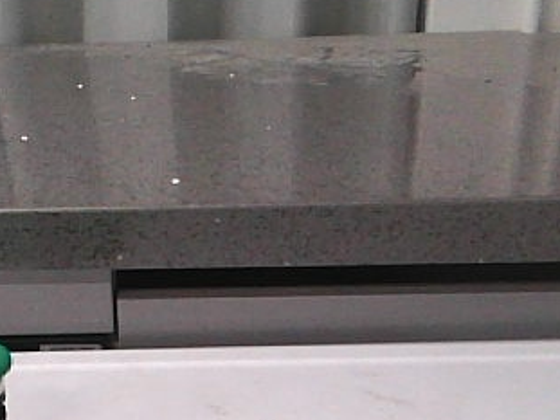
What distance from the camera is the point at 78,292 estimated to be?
0.54 m

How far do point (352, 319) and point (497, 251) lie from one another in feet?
0.32

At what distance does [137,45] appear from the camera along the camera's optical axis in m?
1.06

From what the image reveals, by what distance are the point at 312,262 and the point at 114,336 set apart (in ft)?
0.45

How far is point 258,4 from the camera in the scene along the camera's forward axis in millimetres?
1146

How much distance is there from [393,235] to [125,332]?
0.18 metres

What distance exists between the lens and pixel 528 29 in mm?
1126

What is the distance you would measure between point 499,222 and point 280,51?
528 millimetres

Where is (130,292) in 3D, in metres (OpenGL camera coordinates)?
(-0.093, -0.052, -0.548)

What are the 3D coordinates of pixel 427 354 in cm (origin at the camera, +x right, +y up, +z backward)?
(9.0, -8.9, -55.9)

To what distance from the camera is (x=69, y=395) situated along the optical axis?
498mm

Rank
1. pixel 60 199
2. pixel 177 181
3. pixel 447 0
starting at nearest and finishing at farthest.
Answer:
pixel 60 199 → pixel 177 181 → pixel 447 0

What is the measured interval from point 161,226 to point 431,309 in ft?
0.59

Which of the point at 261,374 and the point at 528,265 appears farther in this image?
the point at 528,265

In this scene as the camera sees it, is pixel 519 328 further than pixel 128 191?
Yes

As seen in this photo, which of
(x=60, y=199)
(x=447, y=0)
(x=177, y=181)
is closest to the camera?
(x=60, y=199)

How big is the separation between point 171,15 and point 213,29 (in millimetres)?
71

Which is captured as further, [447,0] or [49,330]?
[447,0]

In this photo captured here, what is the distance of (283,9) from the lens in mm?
1135

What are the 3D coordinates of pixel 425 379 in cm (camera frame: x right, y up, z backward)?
(8.5, -9.9, -53.1)

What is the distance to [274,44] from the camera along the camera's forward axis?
42.19 inches

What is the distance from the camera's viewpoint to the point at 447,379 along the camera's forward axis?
532 millimetres

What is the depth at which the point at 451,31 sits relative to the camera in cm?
113.5
